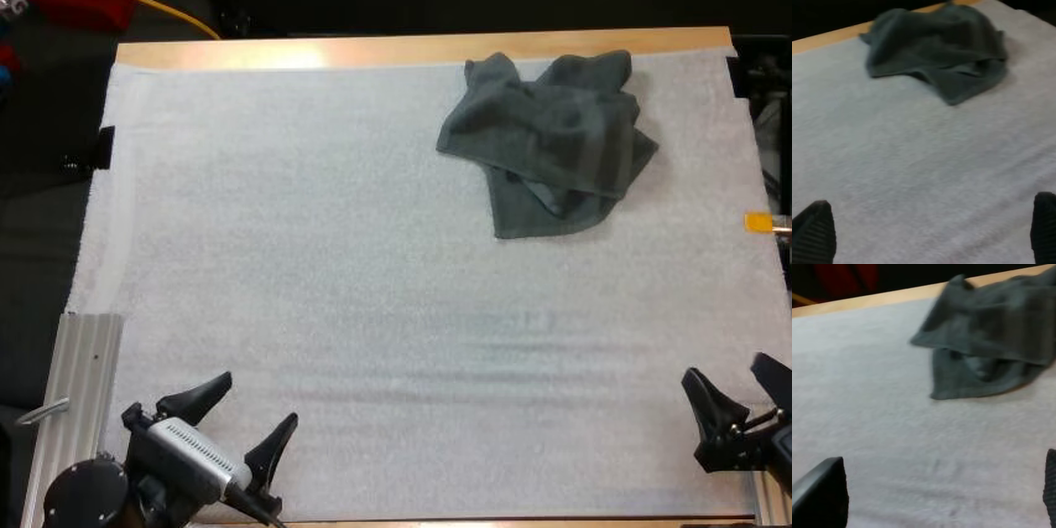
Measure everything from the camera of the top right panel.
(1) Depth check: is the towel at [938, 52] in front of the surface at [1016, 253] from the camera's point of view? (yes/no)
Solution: No
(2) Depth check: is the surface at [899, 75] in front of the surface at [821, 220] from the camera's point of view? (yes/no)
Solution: No
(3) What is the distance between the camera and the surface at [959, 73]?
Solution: 59.7 cm
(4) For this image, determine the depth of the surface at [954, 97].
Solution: 56.9 cm
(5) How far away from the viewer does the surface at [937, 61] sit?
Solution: 61.1 cm
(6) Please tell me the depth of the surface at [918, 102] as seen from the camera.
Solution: 56.8 cm
